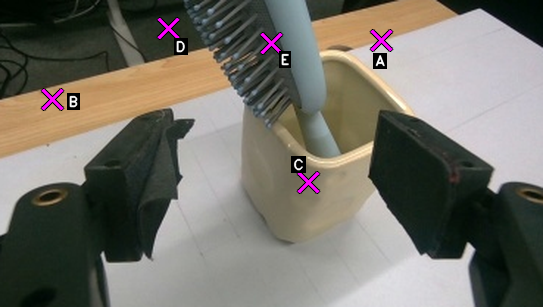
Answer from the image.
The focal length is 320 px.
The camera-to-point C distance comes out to 16.8 centimeters.
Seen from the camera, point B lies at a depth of 32.7 centimeters.
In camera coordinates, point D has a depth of 152.8 centimeters.
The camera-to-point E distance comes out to 13.2 centimeters.
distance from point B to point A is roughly 42.1 centimeters
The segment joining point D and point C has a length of 158.4 centimeters.
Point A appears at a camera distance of 45.5 centimeters.
